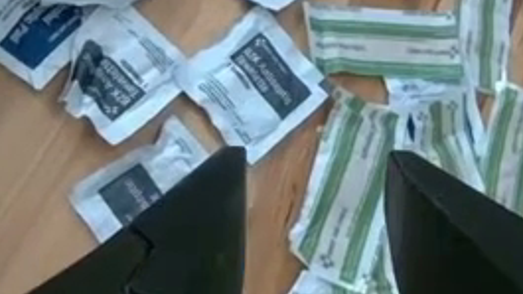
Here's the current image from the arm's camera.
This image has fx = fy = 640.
Which direction, left or right, would the green-and-white bandage strip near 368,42 need to go to end up on the other side of the white sachet near 20,32 as seen by the camera? left
Which direction, left or right, is a sideways-moving arm going if it passes over the green-and-white bandage strip before the white sachet near 20,32? left
